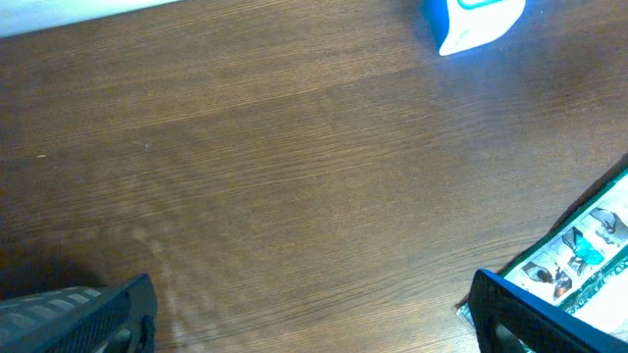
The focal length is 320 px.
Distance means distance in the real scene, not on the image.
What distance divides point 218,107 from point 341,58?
0.546 ft

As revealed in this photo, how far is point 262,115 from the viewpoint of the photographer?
395mm

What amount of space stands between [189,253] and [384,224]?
0.780 ft

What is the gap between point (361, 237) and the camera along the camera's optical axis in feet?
1.27

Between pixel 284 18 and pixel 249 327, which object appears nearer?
pixel 249 327

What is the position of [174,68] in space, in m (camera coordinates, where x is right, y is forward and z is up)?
(-0.176, 0.395, 0.136)

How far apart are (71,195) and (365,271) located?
0.37 m

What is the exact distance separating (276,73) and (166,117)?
0.15 meters

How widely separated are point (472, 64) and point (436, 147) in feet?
0.39

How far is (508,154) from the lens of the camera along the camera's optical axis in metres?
0.40

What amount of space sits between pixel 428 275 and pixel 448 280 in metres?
0.03

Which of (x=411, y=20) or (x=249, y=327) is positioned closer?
(x=249, y=327)

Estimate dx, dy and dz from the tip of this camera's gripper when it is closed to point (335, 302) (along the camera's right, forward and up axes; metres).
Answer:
(0.025, 0.288, -0.118)

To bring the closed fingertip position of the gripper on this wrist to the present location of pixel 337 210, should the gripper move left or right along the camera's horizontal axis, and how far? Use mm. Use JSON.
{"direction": "right", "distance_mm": 28}

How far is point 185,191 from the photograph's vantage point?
1.269 ft

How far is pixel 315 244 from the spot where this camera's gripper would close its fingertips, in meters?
0.29

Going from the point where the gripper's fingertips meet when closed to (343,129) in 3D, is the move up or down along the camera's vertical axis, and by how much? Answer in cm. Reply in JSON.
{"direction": "up", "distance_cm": 9.2}

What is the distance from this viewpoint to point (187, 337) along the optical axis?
1.233ft

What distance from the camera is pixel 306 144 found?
0.39 m

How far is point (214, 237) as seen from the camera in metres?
0.38

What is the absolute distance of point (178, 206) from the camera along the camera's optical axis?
38.5cm

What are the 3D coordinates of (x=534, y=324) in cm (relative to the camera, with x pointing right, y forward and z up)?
(4.8, 6.8, -3.2)

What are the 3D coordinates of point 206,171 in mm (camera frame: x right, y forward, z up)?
(-132, 389, 7)

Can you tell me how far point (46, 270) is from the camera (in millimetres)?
377
